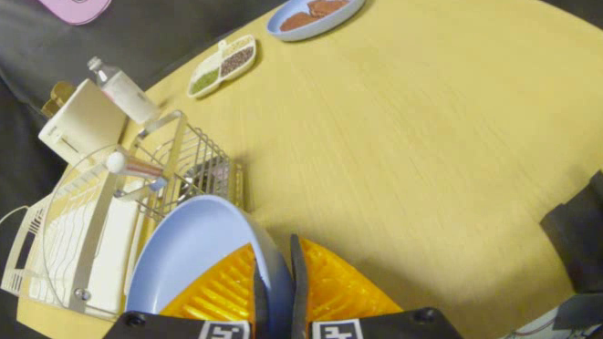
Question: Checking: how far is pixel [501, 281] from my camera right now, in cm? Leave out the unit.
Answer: 14.6

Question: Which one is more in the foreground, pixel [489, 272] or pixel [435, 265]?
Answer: pixel [489, 272]

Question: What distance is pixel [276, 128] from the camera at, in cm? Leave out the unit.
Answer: 35.0

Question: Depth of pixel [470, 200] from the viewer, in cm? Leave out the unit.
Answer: 18.8

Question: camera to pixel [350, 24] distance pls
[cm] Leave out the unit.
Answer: 40.1

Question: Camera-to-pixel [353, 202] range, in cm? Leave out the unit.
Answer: 24.1

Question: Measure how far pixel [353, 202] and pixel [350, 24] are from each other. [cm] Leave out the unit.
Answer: 32.7

